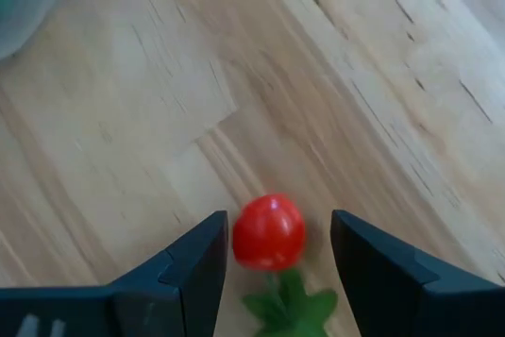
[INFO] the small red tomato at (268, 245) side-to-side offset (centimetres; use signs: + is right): -0.5
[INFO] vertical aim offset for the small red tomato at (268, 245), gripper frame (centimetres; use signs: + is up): -0.4
